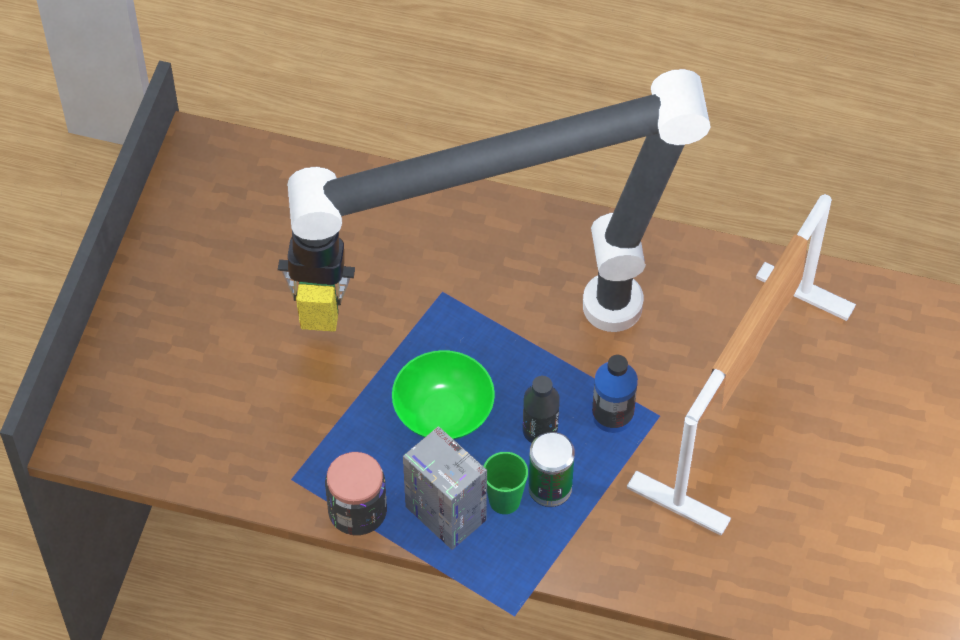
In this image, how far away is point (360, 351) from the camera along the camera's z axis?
3789 millimetres

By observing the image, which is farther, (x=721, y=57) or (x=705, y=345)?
(x=721, y=57)

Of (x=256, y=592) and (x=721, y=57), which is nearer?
(x=256, y=592)

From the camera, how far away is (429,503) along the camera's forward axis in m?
3.551

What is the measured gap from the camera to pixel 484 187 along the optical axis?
3.955m

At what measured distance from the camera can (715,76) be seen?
4998mm

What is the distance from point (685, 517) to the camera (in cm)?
363.3

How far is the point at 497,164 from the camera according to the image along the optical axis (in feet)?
11.225

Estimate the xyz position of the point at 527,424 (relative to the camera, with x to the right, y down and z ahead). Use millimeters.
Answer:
(72, 158, 3665)

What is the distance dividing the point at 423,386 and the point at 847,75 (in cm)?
163.2

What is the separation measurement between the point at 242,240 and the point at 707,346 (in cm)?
76.5

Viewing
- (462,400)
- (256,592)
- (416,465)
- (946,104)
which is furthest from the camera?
(946,104)

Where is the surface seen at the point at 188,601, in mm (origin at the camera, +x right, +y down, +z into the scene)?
(-526, 508, 4368)

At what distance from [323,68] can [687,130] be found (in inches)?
69.17

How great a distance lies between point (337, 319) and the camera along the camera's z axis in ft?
12.341

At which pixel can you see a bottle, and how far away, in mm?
(614, 395), 3620 mm

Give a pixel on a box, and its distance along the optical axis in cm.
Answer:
(445, 487), 348.1 cm

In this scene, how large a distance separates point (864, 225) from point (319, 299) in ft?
4.965

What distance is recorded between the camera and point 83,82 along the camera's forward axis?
474.7 centimetres
